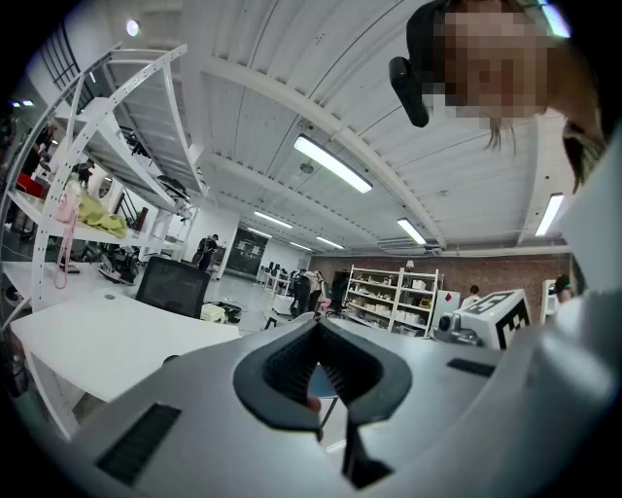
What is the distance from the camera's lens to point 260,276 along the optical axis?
5567 millimetres

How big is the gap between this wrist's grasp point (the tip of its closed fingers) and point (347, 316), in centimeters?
556.8

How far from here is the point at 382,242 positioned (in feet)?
15.127

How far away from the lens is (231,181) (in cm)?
359.3

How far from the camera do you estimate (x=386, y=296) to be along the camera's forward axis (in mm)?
4169

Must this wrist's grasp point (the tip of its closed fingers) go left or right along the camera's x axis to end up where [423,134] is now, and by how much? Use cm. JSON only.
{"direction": "right", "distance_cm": 130.0}

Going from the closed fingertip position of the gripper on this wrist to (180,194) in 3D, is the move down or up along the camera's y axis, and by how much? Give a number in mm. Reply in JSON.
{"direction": "up", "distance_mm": 654}

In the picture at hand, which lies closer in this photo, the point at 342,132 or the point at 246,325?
the point at 342,132

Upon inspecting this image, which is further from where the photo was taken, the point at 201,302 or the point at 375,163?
the point at 375,163

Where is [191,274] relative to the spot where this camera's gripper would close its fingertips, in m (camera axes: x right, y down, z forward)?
(-0.933, 0.153, 0.813)

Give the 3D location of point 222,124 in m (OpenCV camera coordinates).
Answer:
(-1.503, -2.026, 1.761)

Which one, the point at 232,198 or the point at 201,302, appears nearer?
the point at 201,302

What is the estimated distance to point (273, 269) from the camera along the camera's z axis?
5479 mm

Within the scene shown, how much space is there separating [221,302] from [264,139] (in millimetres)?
3183

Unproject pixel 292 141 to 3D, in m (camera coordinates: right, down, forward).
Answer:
(-0.332, -1.658, 1.983)

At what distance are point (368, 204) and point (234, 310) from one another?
3.648 meters

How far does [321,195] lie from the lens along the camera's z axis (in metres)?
3.287

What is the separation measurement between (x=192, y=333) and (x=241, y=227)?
213.30 inches

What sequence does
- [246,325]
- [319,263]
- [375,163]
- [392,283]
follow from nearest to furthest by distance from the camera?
[375,163] < [246,325] < [392,283] < [319,263]

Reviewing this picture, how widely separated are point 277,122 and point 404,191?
2.221m

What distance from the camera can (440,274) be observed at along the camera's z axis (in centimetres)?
318.4

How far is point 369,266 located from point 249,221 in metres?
4.924

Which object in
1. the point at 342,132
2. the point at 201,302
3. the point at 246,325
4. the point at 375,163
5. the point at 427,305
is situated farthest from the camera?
the point at 427,305

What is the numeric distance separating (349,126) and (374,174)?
0.922 m

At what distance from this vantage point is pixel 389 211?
10.001 feet

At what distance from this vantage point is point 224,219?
16.633 feet

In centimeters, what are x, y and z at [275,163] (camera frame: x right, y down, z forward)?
(-74.0, -164.4, 259.8)
